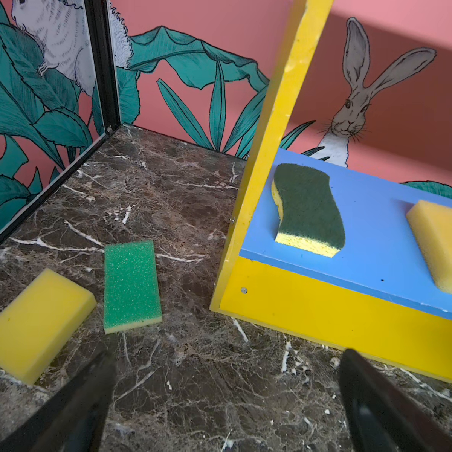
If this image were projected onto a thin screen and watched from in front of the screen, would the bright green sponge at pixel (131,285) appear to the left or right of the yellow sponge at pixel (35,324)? right
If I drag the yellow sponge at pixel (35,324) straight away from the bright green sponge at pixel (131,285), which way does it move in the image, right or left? left
